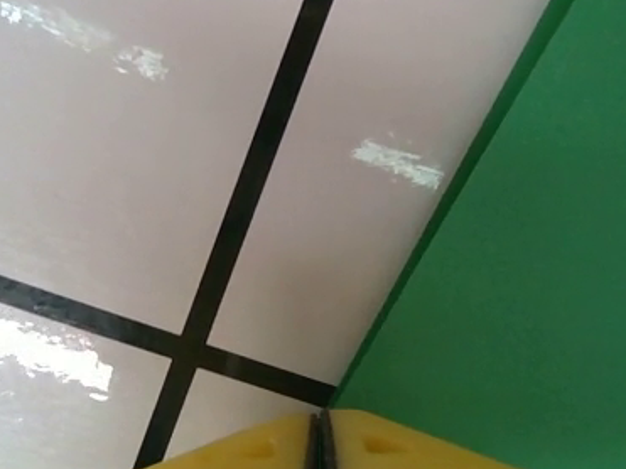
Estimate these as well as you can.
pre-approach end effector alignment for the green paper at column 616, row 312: Right 1.8 inches, then up 0.4 inches.
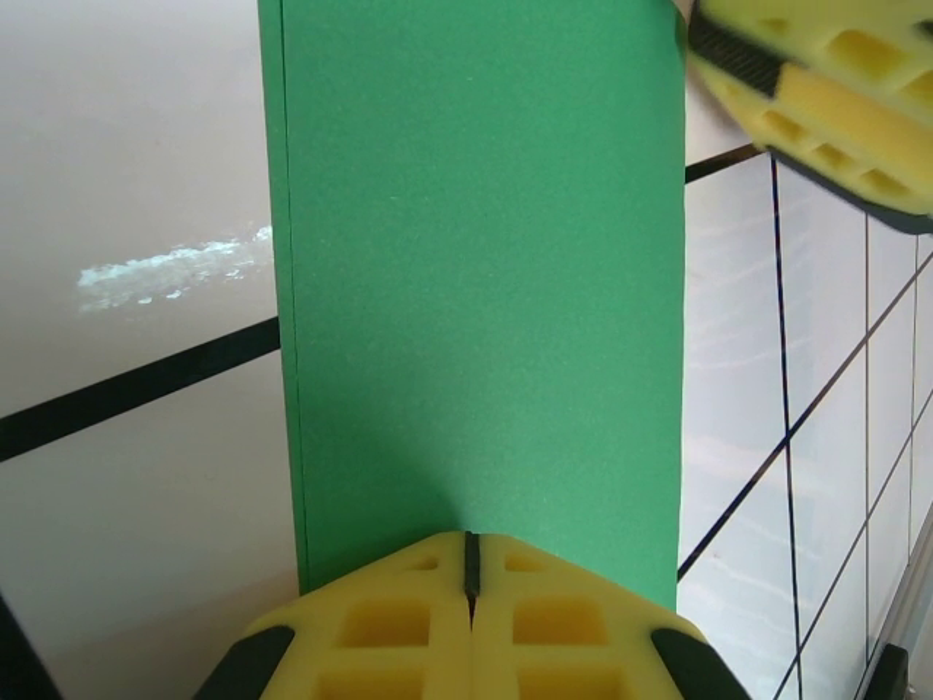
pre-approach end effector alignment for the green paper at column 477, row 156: Right 0.0 inches, then up 2.3 inches.
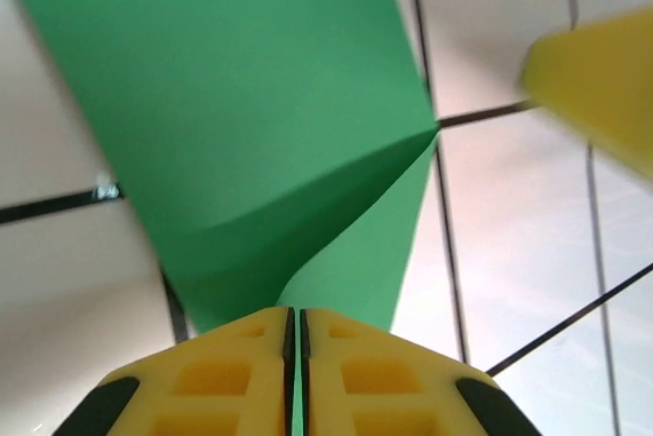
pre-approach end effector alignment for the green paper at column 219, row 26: Left 0.8 inches, then up 2.0 inches.
